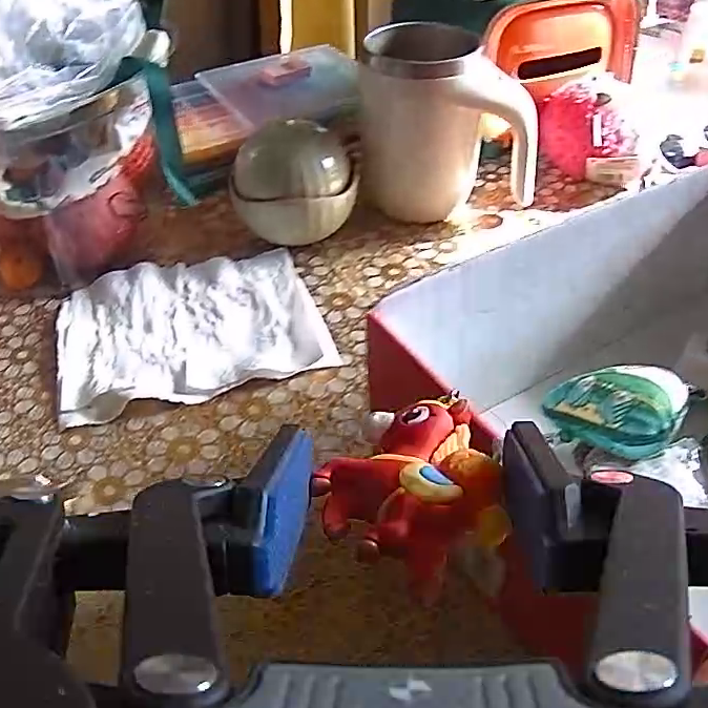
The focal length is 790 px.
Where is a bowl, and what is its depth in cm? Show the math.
Position in the image: (295, 221)
Endpoints: (240, 215), (353, 205)
Span in pixels = √((353 - 240)² + (215 - 205)²) = 113 px
True span ≈ 8.0 cm
Distance = focal length × true span / span in pixels = 790 × 8.0 / 113 = 55.9 cm
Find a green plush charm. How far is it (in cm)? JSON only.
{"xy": [622, 410], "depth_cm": 35.4}
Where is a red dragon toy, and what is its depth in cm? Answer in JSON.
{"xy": [423, 491], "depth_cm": 12.8}
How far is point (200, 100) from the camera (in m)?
0.674
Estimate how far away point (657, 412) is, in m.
0.347
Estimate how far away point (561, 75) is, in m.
0.662
